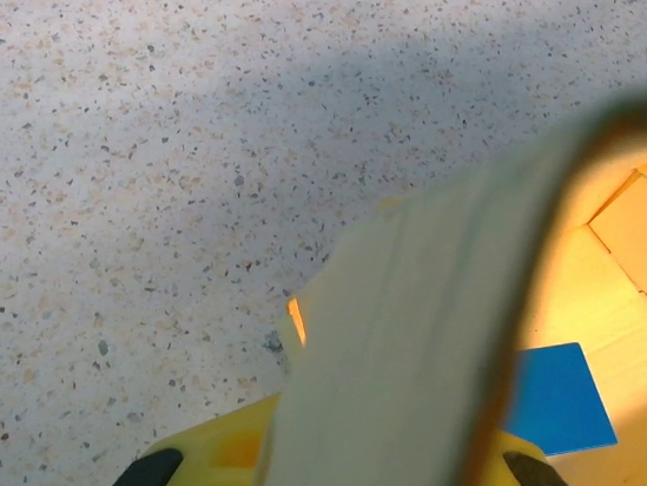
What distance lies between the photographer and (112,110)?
0.687 ft

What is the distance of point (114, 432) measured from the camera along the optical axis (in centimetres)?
16.6

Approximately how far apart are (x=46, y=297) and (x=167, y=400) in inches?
2.46

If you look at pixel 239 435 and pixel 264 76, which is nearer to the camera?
pixel 239 435

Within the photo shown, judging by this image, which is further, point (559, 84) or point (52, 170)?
point (559, 84)

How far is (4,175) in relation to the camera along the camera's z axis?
7.67 inches

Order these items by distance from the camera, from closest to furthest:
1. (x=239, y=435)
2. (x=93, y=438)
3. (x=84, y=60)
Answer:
1. (x=239, y=435)
2. (x=93, y=438)
3. (x=84, y=60)

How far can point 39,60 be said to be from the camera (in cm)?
21.5

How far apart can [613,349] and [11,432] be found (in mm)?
232

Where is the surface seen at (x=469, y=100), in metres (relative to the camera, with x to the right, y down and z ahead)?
(0.074, -0.072, 0.227)

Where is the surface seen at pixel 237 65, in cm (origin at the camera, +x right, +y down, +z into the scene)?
(-4.2, -8.7, 22.3)

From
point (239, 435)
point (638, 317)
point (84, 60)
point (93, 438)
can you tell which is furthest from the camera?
point (84, 60)

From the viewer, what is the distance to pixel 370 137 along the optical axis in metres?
0.215

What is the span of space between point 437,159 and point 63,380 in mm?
179

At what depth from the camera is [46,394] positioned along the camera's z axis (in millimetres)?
168

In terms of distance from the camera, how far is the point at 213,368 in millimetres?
175

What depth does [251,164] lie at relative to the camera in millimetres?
206

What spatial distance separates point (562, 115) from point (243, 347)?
0.193 m

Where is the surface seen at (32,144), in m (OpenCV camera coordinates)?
(-0.127, -0.043, 0.201)

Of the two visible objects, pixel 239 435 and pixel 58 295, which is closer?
pixel 239 435

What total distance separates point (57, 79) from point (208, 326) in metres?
0.137

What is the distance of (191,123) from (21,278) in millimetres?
94

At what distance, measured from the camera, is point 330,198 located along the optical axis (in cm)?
20.3
